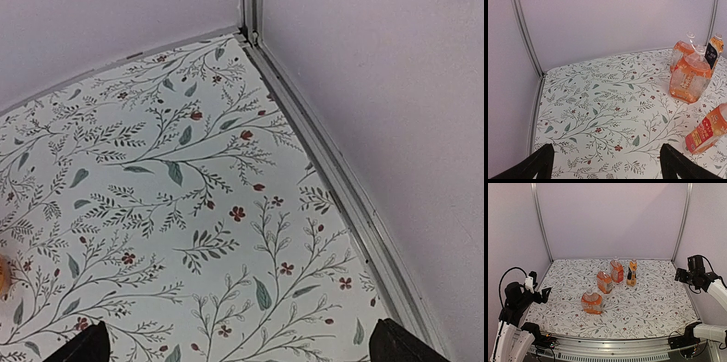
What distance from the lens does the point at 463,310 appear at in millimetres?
243

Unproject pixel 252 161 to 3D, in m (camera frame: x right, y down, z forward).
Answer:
(0.012, -0.023, 0.367)

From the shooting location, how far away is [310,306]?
0.283 metres

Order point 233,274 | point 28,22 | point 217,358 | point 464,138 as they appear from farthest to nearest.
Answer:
point 28,22 → point 233,274 → point 217,358 → point 464,138

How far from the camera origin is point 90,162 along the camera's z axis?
375mm

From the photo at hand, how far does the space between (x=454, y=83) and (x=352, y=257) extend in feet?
0.641

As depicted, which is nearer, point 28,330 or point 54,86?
point 28,330

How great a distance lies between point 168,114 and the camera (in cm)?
40.9

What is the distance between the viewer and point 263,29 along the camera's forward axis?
51.4 centimetres

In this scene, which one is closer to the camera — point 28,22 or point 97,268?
point 97,268

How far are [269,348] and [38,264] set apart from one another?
27.6 cm

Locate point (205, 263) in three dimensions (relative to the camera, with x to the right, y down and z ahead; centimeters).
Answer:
(-3.7, 8.3, 30.9)

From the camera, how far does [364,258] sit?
0.306 metres

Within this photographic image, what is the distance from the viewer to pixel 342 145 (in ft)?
1.306

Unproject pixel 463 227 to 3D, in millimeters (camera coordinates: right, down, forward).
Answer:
(194, 40, 227)

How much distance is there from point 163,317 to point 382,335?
0.807 feet

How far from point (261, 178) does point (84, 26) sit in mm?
367

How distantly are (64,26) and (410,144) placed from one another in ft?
1.638

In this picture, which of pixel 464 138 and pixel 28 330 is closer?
pixel 464 138

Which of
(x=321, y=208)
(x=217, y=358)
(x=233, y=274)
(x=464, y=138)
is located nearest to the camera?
(x=464, y=138)

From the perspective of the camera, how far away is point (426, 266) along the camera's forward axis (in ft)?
0.957

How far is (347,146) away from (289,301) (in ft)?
0.695

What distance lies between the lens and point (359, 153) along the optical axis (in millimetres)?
368
